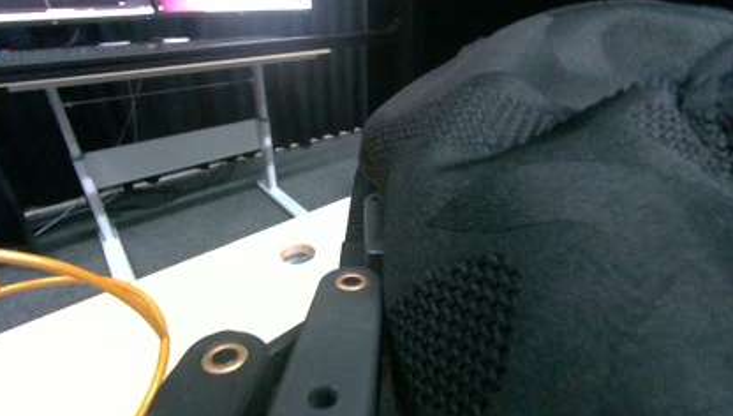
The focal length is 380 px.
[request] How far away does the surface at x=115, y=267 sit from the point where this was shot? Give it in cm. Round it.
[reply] 142 centimeters
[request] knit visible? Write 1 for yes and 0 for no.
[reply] 1
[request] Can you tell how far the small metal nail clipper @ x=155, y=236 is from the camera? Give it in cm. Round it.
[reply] small metal nail clipper not found
